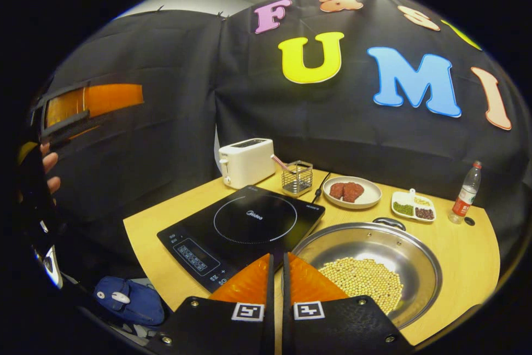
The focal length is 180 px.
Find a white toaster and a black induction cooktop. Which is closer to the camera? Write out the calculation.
White toaster: at (246, 161), depth: about 61.9 cm
Black induction cooktop: at (251, 226), depth: about 37.4 cm
Comparison: 37.4 < 61.9
Answer: black induction cooktop
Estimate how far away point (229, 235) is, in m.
0.343
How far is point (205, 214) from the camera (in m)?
0.411
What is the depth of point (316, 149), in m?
0.776
